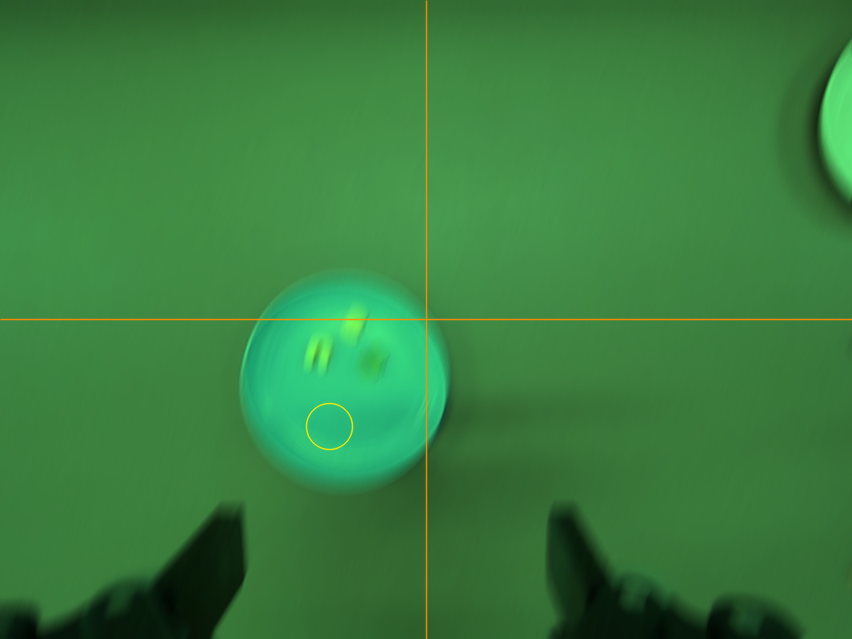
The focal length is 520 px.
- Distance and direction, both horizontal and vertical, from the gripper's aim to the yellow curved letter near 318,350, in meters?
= left by 0.099 / up by 0.007
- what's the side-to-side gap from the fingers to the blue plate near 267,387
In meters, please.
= left by 0.151
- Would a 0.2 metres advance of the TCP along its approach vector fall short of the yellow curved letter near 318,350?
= Yes.
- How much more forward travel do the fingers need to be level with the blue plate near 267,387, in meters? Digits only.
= 0.341
